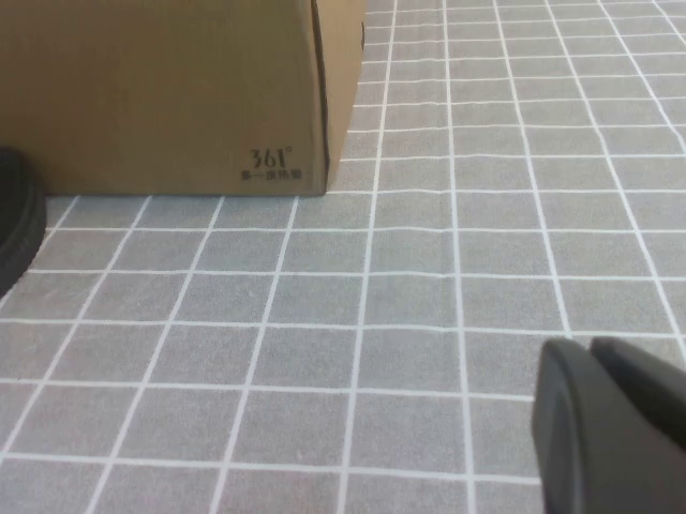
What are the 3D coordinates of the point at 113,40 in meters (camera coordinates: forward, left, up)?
(0.356, 0.121, 0.123)

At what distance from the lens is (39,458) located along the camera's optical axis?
10.74 inches

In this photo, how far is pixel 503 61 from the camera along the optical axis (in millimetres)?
539

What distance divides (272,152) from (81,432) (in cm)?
19.6

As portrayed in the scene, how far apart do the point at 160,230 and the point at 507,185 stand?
0.705ft

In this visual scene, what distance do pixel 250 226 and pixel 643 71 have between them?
0.34 m

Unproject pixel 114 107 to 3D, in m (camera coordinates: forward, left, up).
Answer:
(0.385, 0.130, 0.093)

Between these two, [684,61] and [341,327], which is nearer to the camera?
[341,327]

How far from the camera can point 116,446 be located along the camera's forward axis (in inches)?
10.81

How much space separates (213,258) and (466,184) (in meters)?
0.16

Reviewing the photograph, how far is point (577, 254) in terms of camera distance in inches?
13.68

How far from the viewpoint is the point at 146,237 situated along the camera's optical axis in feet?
1.27

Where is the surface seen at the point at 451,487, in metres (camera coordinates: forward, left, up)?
(0.248, -0.045, -0.086)

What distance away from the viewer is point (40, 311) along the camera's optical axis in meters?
0.34

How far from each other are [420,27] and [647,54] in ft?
0.65

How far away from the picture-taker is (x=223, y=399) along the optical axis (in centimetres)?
28.9

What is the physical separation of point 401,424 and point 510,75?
0.35 m

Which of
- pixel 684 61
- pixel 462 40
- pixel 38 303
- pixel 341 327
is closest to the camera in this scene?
pixel 341 327

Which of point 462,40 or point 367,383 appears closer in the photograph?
point 367,383

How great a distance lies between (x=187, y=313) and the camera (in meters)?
0.33

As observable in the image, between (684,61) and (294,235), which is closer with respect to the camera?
(294,235)

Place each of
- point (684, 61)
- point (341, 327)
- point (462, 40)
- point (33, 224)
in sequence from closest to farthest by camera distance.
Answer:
1. point (341, 327)
2. point (33, 224)
3. point (684, 61)
4. point (462, 40)

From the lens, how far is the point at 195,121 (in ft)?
1.27
